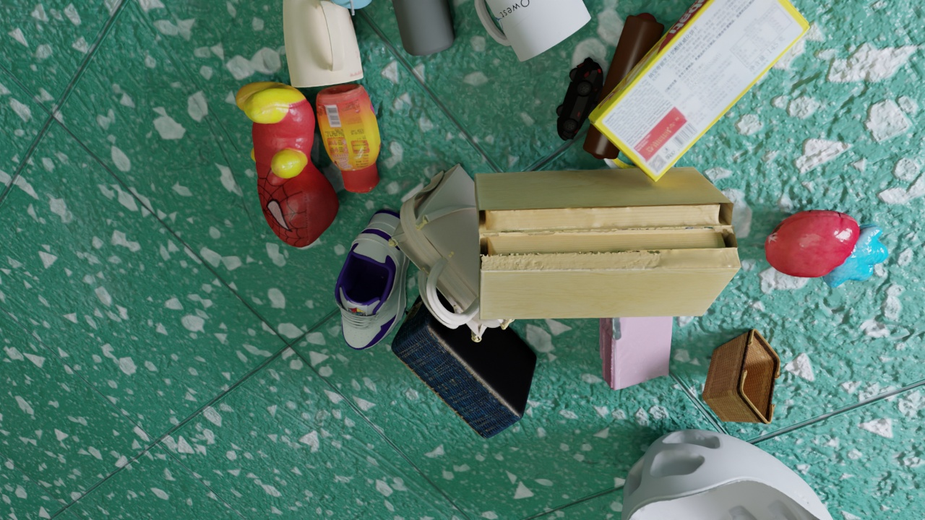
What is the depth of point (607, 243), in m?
0.619
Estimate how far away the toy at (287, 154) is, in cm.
84.9
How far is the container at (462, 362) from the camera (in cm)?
90.1
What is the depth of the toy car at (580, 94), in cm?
73.4
